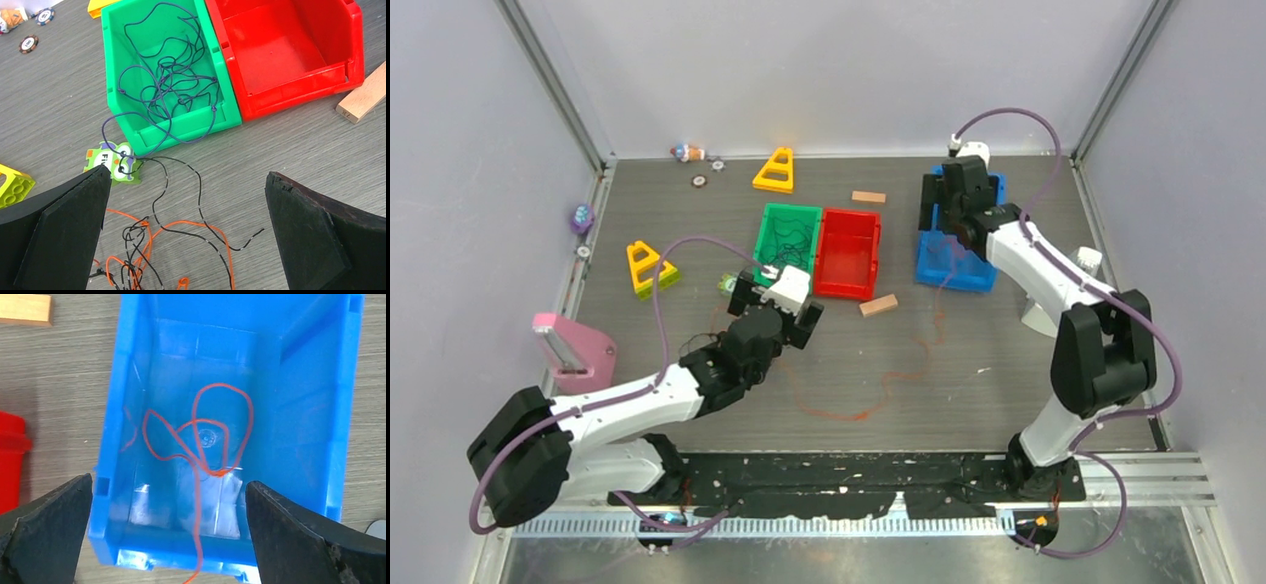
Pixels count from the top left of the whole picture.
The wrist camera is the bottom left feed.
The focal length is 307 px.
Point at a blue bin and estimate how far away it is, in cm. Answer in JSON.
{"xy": [116, 421], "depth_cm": 18.6}
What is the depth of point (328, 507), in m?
0.186
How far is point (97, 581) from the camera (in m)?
0.291
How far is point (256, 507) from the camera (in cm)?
13.0
